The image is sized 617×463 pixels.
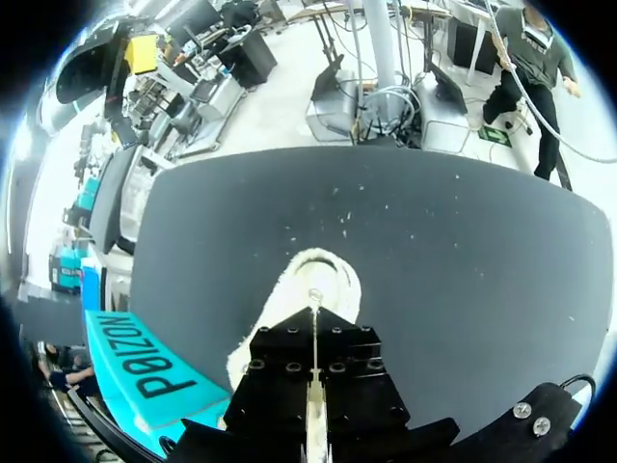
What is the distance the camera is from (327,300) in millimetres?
173

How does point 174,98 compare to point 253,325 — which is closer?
point 253,325

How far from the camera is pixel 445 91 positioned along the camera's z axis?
588 millimetres

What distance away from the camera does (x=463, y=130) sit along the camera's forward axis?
0.63m

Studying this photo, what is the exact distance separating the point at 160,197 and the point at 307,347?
514 mm

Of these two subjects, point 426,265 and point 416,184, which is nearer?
point 426,265

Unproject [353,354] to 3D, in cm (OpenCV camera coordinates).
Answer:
(1.6, 4.8, 7.3)

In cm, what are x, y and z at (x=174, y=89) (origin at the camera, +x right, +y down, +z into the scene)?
(-129.7, -137.5, 117.0)

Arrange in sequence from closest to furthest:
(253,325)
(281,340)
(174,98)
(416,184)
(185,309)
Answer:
(281,340)
(416,184)
(253,325)
(185,309)
(174,98)

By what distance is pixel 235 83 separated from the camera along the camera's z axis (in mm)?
1420

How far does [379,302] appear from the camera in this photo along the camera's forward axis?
19.8cm

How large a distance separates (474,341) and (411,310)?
94mm

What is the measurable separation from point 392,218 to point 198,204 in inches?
12.61

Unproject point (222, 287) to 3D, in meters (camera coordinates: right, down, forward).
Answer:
(-0.132, 0.073, 0.265)

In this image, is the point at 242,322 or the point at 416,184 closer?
the point at 416,184

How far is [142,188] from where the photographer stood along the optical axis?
6.129 ft

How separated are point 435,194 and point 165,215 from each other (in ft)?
1.63

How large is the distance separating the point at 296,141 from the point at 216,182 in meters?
1.02

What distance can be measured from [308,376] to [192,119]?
2.35 meters

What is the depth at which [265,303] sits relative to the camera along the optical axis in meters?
0.24

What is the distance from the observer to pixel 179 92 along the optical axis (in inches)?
48.22

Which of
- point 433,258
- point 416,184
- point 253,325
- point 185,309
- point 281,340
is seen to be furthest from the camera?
point 185,309

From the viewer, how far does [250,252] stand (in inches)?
10.28
